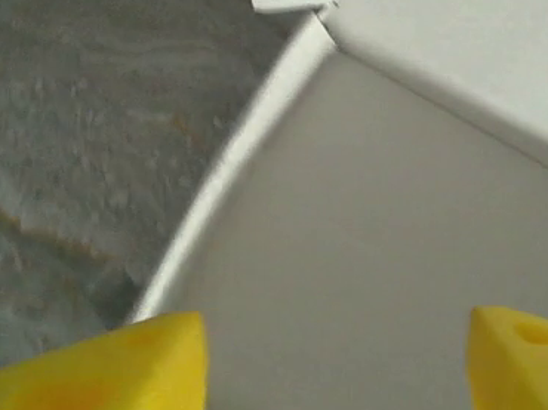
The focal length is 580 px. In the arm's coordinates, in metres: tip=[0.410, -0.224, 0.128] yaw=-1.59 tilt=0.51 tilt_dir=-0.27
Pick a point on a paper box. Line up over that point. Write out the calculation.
Paper box: pixel (436, 255)
Going straight down, the gripper lands at: (289, 240)
Gap right in the image ≈ 0.051 m
Gap up in the image ≈ -0.007 m
Image right, in the arm's axes = (cos(yaw), sin(yaw)) = (cos(-1.59), sin(-1.59)) = (-0.019, -1.000)
Image up, in the arm's axes = (-sin(yaw), cos(yaw)) = (1.000, -0.019)
Move = gap right × image right + gap up × image up = 0.051 × (-0.019, -1.000) + (-0.007) × (1.000, -0.019) = (-0.008, -0.051) m
Target = tip + move = (0.410, -0.224) + (-0.008, -0.051) = (0.402, -0.275) m
Length of the move = √((-0.008)² + (-0.051)²) = 0.052 m
Lined up to begin with (within 0.02 m)? 0.052 ≥ 0.02, so no
